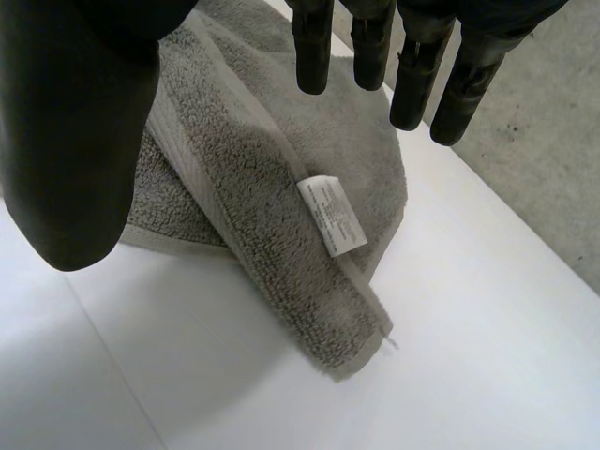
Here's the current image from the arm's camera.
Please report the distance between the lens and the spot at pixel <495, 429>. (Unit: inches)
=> approx. 8.7 in
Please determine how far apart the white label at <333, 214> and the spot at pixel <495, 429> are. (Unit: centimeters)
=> approx. 16.3 cm
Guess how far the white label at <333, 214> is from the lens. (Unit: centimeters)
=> approx. 21.1 cm
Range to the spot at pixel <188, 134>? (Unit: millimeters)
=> approx. 188 mm
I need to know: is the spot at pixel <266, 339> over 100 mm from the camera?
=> yes
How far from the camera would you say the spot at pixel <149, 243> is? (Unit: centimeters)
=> approx. 17.3 cm
